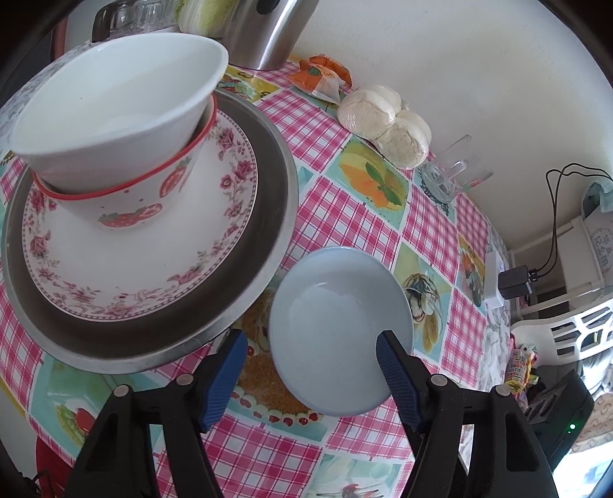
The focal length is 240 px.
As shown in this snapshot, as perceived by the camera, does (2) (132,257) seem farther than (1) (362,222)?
No

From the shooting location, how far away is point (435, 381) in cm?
7.1

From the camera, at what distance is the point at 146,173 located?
7.4 centimetres

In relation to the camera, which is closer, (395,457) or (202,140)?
(202,140)

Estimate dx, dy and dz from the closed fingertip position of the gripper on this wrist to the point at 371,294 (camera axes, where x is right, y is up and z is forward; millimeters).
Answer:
(49, 15, 52)

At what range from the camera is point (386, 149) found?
30.3 centimetres

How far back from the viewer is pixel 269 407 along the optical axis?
6.25 inches

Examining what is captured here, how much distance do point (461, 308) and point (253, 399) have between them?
31.3cm

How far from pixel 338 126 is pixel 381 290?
0.252m

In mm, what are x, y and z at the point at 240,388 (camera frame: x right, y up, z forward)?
(-52, -89, 155)

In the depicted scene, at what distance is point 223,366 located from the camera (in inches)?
3.21

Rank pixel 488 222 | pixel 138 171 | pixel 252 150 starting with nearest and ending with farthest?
pixel 138 171 → pixel 252 150 → pixel 488 222

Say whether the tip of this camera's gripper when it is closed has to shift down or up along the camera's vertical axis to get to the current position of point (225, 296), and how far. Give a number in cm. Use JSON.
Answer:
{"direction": "up", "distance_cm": 2.1}

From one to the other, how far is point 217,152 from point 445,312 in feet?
1.050

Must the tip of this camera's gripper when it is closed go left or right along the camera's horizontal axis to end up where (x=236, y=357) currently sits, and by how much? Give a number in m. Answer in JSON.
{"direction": "left", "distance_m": 0.032}

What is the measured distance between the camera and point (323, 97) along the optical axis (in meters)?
0.285

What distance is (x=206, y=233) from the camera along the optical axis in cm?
14.0

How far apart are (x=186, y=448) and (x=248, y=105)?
222 mm

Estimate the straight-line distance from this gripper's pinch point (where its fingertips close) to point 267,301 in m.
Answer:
0.065

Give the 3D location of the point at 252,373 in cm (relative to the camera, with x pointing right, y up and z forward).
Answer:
(-4.4, -7.8, 16.2)

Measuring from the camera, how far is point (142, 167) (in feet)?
0.229

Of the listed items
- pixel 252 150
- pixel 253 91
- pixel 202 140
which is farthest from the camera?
pixel 253 91

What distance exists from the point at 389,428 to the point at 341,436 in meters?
0.060

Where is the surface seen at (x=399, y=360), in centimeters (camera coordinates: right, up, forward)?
(3.8, -3.8, 8.9)

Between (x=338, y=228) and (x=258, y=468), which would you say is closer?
(x=258, y=468)

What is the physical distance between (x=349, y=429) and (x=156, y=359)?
0.576 feet

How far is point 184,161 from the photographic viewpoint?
90mm
